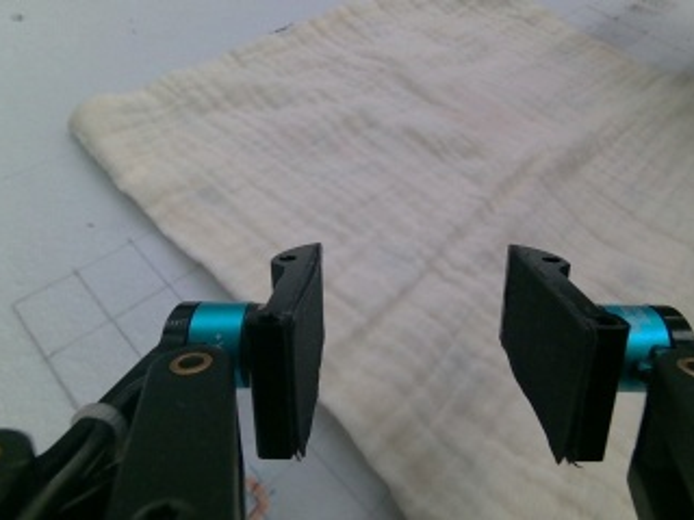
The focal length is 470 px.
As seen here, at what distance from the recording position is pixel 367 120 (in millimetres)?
228

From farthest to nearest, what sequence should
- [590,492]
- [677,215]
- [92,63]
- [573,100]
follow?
1. [573,100]
2. [92,63]
3. [677,215]
4. [590,492]

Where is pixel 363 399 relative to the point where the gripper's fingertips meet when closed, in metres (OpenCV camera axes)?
(-0.010, 0.036, 0.029)

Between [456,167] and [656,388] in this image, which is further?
[456,167]

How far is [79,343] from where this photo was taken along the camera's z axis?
0.143 meters

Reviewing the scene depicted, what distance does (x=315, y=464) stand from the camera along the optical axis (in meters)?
0.128

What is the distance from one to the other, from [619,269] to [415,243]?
8.5cm

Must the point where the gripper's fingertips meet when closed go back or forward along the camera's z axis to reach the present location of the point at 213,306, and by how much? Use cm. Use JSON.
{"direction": "back", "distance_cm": 2.8}

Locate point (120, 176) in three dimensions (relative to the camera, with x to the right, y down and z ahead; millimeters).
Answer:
(-89, -33, 187)

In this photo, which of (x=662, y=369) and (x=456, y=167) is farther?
(x=456, y=167)

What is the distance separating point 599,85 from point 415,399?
9.57 inches

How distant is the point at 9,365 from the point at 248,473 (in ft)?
0.249

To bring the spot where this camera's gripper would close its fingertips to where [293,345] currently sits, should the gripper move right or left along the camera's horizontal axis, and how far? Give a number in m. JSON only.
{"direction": "left", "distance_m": 0.024}

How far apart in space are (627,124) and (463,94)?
0.094 m

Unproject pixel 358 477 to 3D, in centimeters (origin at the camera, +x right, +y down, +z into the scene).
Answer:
(0.3, 5.9, 12.7)

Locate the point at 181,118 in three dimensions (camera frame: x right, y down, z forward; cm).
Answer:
(-7.4, -6.4, 21.4)

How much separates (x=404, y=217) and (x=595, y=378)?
5.02 inches

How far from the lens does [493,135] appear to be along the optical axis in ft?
0.765

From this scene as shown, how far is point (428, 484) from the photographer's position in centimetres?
12.8

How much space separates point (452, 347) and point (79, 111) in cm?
18.7

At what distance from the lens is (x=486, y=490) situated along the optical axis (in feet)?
0.420

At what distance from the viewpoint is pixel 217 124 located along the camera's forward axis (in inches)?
8.42

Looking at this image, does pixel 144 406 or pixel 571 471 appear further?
pixel 571 471

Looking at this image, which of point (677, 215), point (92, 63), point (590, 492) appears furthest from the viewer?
point (92, 63)

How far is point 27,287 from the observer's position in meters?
0.153

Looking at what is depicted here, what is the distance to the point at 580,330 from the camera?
0.070 metres

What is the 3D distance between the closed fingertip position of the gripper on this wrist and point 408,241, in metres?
0.073
